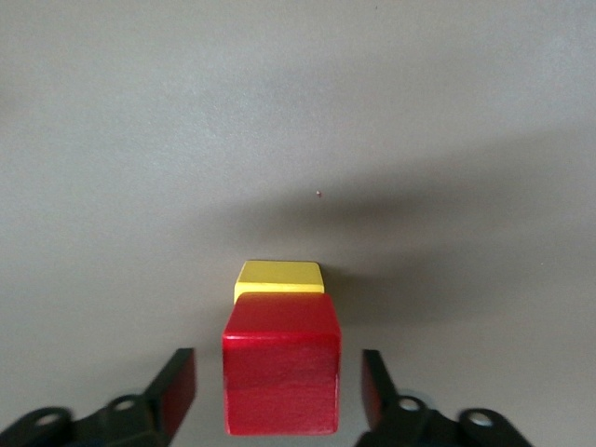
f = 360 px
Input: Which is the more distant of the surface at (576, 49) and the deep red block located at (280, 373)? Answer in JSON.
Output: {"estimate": "surface at (576, 49)"}
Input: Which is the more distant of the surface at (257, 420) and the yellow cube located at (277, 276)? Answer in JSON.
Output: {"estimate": "yellow cube located at (277, 276)"}
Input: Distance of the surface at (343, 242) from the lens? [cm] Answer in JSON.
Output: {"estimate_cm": 24}
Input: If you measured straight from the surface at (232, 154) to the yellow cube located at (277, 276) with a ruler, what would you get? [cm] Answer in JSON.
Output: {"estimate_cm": 8}
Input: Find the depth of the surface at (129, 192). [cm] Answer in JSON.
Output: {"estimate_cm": 23}
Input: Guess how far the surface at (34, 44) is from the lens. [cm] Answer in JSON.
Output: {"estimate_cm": 21}
